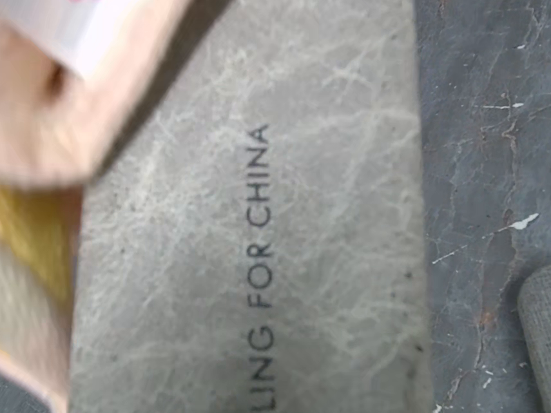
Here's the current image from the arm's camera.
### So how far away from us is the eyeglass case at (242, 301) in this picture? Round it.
8cm.

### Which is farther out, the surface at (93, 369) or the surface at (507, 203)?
The surface at (507, 203).

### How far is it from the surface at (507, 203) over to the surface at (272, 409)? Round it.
27cm.

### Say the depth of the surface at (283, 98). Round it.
9cm.

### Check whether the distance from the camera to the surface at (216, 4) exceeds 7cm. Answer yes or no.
Yes.

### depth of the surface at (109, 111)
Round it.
7cm.

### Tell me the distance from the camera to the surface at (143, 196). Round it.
8cm.

